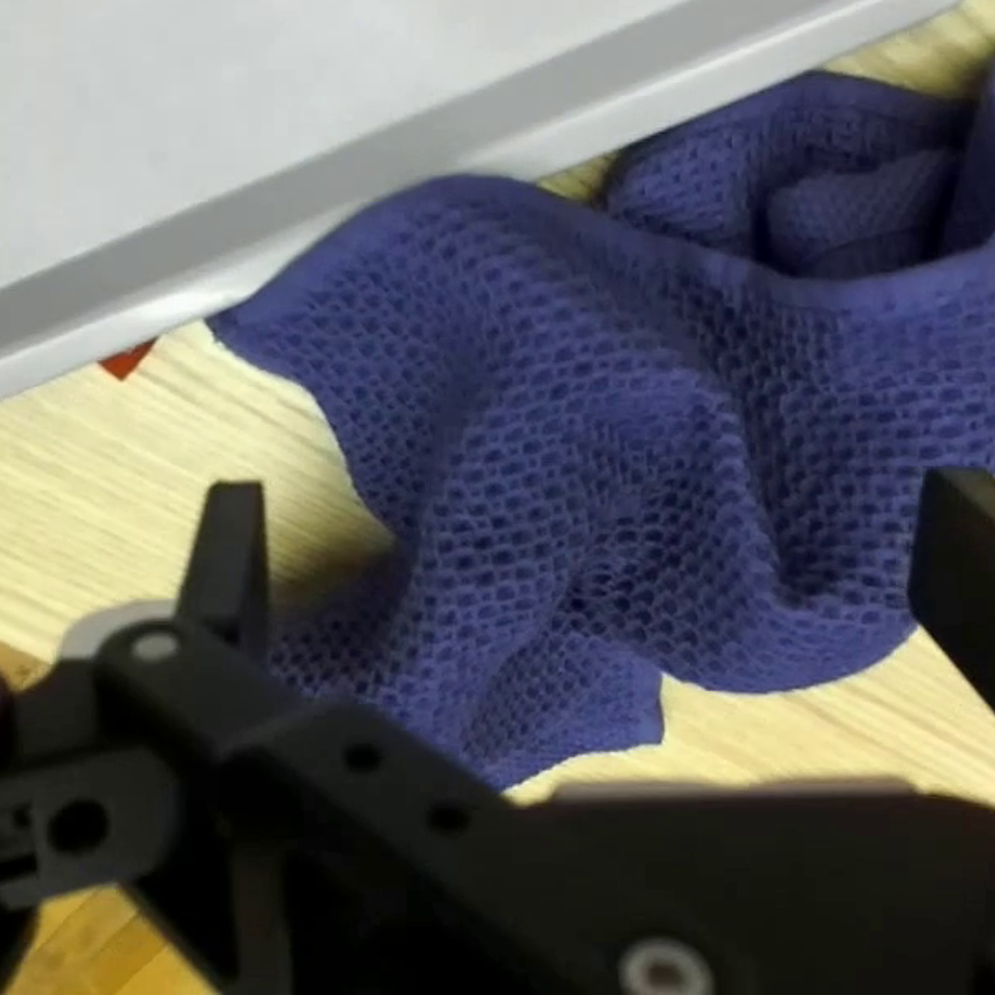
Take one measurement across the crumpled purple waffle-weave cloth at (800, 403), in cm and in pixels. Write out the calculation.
Real size ≈ 12.3 cm
Edges: (718, 111), (874, 663)
Size in pixels = √((874 - 718)² + (663 - 111)²) = 574 px
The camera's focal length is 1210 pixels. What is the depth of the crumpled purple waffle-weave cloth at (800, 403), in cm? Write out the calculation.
Depth = focal length × real size / size in pixels = 1210 × 12.3 / 574 = 25.9 cm
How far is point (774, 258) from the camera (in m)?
0.27
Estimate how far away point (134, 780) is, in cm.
10.5
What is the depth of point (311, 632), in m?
0.30
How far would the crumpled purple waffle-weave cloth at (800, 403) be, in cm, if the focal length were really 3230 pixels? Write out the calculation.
Depth = focal length × real size / size in pixels = 3230 × 12.3 / 574 = 69.2 cm
